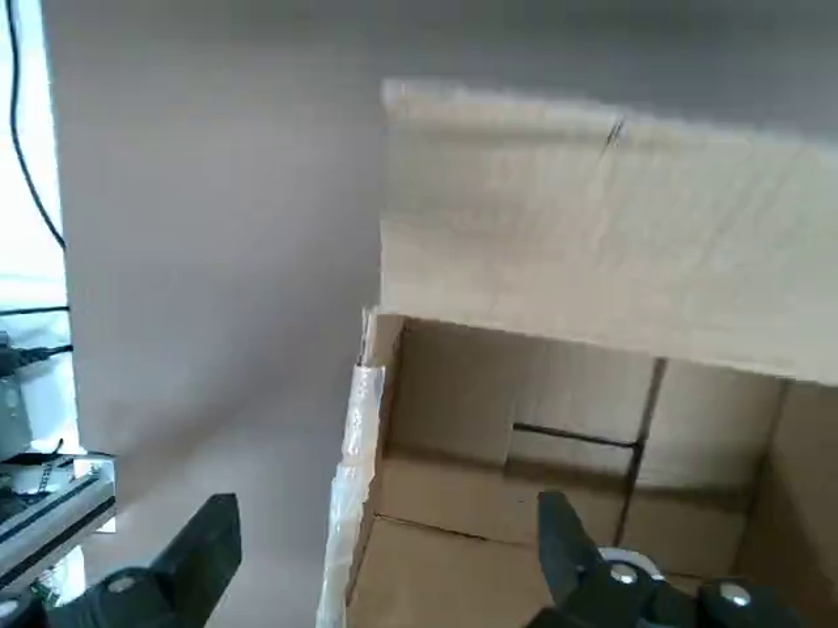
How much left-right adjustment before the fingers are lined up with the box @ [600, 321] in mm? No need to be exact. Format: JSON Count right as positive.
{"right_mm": 85}
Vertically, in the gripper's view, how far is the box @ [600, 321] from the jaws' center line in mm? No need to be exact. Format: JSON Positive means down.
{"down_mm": -45}
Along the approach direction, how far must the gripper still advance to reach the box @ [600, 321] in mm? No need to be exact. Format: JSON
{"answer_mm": 66}
